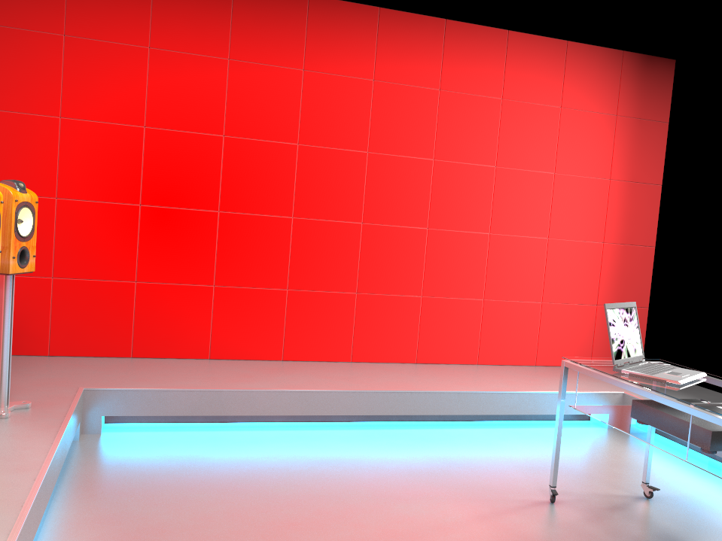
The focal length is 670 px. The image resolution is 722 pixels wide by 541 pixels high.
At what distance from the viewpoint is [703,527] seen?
118 inches

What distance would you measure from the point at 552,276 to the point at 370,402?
2.01m

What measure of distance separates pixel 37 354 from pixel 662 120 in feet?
16.2

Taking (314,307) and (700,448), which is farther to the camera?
(314,307)

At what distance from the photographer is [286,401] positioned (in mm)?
3854

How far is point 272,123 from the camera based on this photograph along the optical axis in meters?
4.49

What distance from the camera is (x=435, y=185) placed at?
4.86 m

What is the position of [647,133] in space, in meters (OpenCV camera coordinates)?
(2.28, -1.09, 5.34)

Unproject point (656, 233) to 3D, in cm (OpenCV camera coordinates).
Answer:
(239, -30, 544)

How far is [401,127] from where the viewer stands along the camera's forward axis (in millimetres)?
4751

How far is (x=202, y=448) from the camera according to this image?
3.49 m

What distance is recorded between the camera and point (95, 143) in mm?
4188

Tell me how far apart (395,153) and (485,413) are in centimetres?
190

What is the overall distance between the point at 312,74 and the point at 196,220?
1.26 meters

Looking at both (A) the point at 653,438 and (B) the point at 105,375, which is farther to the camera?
(B) the point at 105,375

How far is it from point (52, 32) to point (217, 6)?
3.35 ft

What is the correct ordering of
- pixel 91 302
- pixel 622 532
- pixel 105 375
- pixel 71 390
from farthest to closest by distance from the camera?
pixel 91 302 > pixel 105 375 > pixel 71 390 > pixel 622 532

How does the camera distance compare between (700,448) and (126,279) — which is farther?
(126,279)

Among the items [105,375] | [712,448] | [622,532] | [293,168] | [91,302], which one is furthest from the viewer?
[293,168]

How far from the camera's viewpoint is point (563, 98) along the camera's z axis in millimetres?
5098

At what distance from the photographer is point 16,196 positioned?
291 cm

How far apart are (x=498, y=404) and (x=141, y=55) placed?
3.17 meters

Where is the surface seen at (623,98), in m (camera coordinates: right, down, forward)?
(2.06, -1.35, 5.25)
